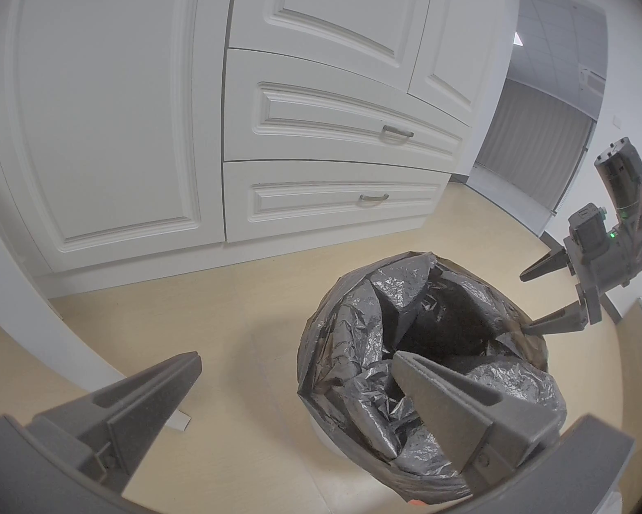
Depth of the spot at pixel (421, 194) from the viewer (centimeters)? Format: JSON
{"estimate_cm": 69.7}
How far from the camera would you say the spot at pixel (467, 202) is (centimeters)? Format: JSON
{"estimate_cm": 146.2}
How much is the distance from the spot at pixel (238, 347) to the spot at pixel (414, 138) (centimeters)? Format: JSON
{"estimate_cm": 64.9}
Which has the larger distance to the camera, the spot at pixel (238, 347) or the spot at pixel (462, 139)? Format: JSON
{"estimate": "spot at pixel (462, 139)"}
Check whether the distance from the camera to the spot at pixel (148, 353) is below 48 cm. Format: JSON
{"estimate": true}
